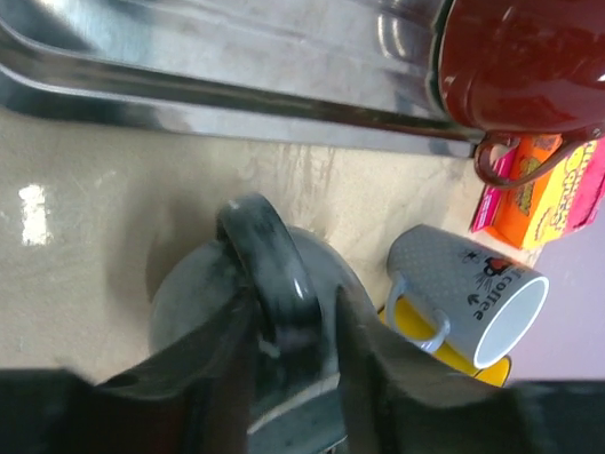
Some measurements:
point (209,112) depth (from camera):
174 millimeters
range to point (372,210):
282 millimeters
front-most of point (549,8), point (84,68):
Point (84,68)
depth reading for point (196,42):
166 millimeters
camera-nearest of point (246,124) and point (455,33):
Point (246,124)
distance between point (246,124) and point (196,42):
36 millimeters
